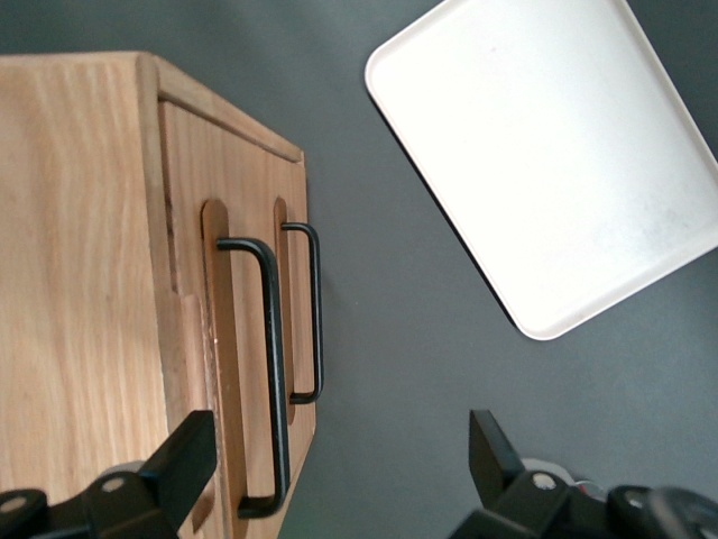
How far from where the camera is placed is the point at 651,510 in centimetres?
8.4

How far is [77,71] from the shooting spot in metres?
0.174

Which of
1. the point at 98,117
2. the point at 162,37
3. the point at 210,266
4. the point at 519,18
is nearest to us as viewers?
the point at 98,117

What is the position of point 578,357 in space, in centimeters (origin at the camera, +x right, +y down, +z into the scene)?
(25.5, 10.4, 51.2)

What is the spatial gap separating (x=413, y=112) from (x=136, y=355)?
39.5 centimetres

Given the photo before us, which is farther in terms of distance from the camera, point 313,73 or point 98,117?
point 313,73

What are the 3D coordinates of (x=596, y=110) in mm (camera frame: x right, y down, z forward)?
(254, -174, 469)

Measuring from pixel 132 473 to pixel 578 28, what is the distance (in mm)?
549

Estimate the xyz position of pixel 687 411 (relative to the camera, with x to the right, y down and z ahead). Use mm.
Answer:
(385, 169, 511)

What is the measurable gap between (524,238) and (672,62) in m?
0.238

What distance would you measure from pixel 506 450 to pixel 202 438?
0.087 m

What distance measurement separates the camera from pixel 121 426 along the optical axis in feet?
0.641

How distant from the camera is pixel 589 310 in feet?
1.645

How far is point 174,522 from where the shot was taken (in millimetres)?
110

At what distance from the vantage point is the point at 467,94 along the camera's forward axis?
0.476 meters

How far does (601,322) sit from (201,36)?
1.867ft

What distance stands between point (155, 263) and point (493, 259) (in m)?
0.396

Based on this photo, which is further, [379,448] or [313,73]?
[379,448]

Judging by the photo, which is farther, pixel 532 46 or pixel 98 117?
pixel 532 46

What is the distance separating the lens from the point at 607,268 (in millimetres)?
493

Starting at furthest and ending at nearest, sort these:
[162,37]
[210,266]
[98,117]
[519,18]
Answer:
[162,37] → [519,18] → [210,266] → [98,117]

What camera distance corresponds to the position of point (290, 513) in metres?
0.574

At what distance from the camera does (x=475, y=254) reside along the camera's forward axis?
50.1cm
